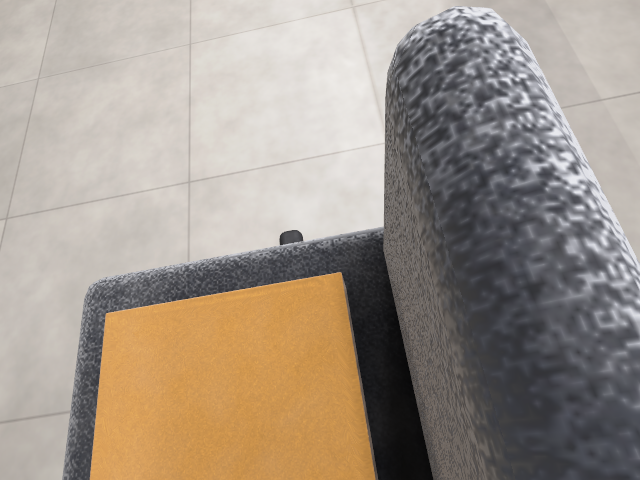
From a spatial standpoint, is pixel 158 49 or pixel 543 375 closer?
pixel 543 375

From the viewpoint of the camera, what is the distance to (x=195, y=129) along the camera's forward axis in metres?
1.254

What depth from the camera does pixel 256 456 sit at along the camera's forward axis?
1.132 feet

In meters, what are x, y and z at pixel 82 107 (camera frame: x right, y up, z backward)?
(-0.836, 0.466, -1.370)

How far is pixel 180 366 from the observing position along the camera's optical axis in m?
0.387

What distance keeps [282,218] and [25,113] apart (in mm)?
1083

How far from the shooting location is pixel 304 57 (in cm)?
131.1

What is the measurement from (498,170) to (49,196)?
1.422m

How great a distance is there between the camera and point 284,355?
1.235 feet

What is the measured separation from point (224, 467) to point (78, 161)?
1251 millimetres

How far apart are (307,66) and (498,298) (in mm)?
1298

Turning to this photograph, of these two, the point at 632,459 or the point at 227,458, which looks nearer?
the point at 632,459

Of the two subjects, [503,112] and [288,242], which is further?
[288,242]

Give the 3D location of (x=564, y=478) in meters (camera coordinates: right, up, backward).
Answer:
(0.075, -0.074, -0.120)

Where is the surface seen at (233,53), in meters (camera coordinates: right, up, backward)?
(-0.304, 0.655, -1.369)

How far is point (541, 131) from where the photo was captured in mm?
163

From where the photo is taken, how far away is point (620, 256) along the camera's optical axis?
14.1 cm

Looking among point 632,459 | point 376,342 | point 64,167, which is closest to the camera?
point 632,459

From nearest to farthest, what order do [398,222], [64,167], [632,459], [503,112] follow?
[632,459], [503,112], [398,222], [64,167]

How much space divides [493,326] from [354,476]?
25.0 centimetres

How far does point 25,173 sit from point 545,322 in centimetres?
157.7

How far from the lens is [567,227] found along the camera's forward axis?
14.4cm

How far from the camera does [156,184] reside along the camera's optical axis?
3.899 ft
